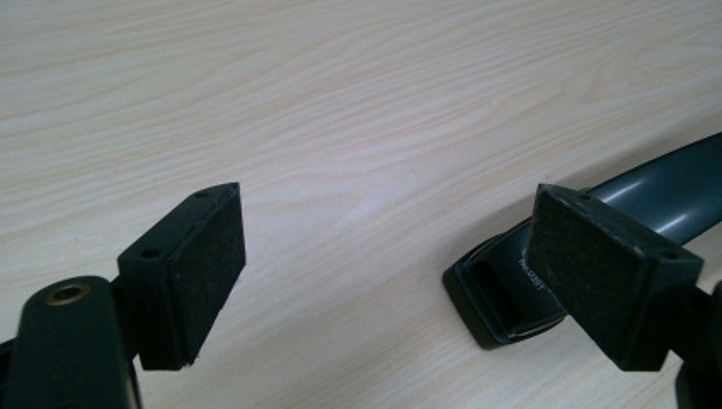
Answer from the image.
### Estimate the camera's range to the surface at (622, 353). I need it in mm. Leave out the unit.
75

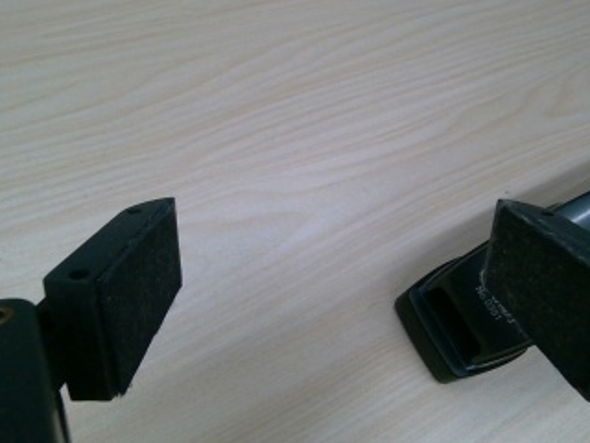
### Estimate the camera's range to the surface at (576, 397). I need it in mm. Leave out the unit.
187

